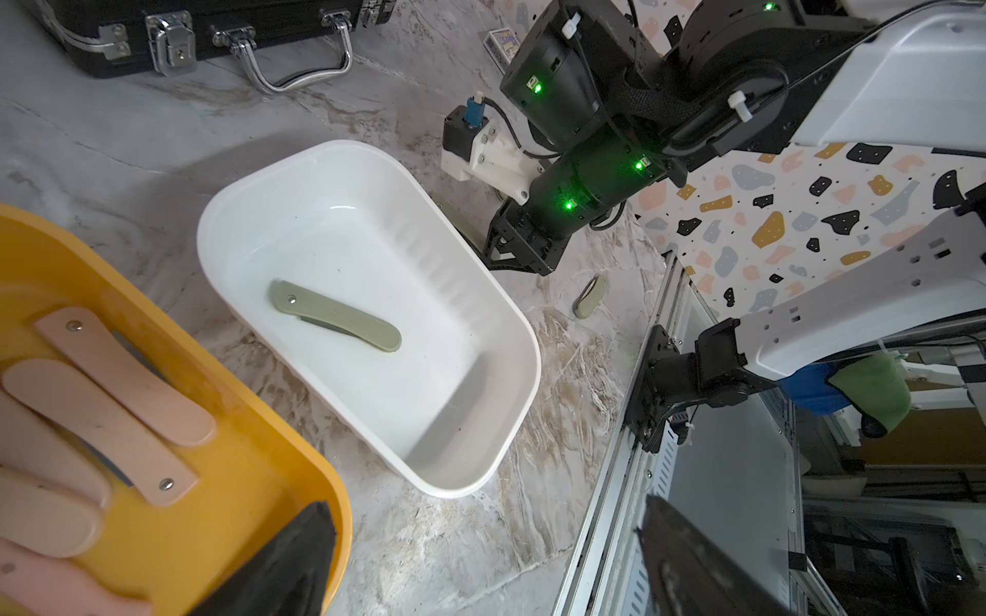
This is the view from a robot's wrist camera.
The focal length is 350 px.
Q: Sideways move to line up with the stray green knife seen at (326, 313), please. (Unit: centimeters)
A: Left 12.1 centimeters.
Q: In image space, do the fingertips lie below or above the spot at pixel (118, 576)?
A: Above.
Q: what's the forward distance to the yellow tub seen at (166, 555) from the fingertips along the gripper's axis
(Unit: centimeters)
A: 5.1 centimeters.
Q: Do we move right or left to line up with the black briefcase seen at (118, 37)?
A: Left.
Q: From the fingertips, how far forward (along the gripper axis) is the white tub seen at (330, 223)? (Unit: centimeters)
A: 23.3 centimeters.
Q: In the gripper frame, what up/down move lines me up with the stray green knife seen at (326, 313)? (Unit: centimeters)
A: Down 2.5 centimeters.
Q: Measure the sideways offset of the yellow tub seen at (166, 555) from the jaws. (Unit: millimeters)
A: Left 175 millimeters.
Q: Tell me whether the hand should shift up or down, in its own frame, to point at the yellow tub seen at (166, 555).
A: Down.
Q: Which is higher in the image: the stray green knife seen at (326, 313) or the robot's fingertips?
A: The stray green knife seen at (326, 313).
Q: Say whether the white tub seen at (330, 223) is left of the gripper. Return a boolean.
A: True
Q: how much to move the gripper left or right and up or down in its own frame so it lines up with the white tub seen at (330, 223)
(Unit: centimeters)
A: Left 13.2 centimeters and up 2.4 centimeters.
